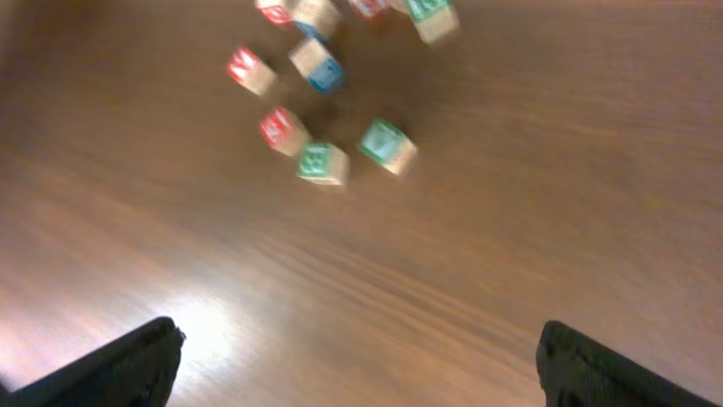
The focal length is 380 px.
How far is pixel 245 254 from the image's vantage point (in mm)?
383

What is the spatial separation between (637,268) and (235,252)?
1.122ft

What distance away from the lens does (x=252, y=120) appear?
0.410 metres

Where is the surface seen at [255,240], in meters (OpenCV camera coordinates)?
(-0.108, 0.037, 0.381)

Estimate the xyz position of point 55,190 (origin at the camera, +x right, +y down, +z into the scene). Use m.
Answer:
(-0.465, -0.020, 0.561)

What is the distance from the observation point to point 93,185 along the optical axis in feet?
1.703

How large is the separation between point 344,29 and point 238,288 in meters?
0.283

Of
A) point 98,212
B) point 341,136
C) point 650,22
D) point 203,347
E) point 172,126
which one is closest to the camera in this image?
point 650,22

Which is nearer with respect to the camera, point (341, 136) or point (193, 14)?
point (341, 136)

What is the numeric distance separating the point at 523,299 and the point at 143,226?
43.0 cm

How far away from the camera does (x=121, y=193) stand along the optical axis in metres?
0.488

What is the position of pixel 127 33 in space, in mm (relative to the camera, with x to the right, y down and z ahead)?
(-347, -253, 548)

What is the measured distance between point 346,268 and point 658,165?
0.240 m

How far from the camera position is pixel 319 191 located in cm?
35.8

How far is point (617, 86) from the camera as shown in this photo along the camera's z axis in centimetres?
26.7

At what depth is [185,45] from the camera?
19.06 inches

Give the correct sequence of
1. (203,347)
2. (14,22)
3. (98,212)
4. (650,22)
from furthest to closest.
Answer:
(14,22), (98,212), (203,347), (650,22)

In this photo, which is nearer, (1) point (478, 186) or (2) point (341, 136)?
(1) point (478, 186)

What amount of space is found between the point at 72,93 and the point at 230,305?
0.474 meters

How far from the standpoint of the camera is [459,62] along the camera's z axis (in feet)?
1.052

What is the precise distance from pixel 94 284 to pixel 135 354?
1.669 ft

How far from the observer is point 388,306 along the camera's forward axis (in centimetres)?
31.1

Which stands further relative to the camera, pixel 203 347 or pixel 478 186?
pixel 203 347
